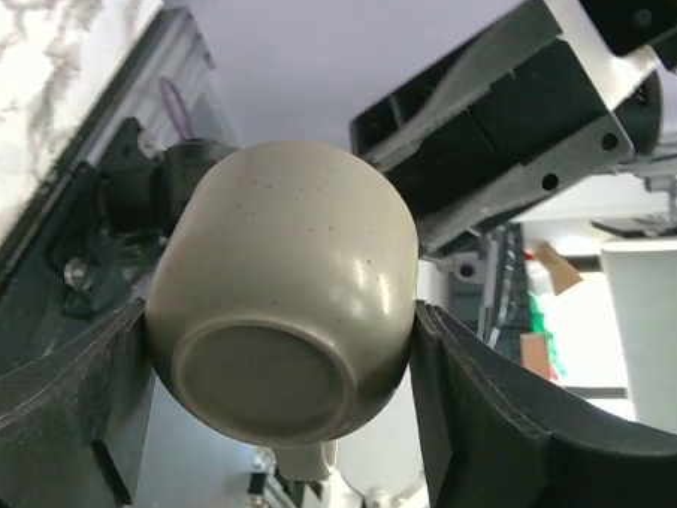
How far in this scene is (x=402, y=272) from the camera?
0.133m

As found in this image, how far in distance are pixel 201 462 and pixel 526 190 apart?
1.939ft

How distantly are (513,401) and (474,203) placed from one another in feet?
0.536

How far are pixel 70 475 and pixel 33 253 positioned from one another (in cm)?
43.5

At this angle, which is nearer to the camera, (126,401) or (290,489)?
(126,401)

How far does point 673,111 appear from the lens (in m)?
0.748

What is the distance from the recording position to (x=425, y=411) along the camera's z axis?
0.409 ft

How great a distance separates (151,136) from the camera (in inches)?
25.07

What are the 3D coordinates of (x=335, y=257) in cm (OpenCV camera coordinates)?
(-0.1, 0.1, 11.8)

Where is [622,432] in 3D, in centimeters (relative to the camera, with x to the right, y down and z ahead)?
(3.4, 2.1, 7.1)

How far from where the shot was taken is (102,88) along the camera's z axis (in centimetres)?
56.7

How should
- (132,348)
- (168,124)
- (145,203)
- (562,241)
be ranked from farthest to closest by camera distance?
(562,241)
(168,124)
(145,203)
(132,348)

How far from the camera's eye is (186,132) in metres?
0.713

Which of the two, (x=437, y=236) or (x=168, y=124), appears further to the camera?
(x=168, y=124)

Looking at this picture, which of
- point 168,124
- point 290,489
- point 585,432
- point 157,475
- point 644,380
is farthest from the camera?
point 644,380

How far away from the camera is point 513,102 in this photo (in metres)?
0.272

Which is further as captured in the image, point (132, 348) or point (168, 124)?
point (168, 124)

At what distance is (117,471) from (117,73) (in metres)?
0.572

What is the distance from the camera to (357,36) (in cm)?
73.6

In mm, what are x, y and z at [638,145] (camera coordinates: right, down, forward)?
(164, -59, 325)

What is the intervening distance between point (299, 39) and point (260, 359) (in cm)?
69.9

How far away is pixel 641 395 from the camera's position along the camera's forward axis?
263.7 centimetres
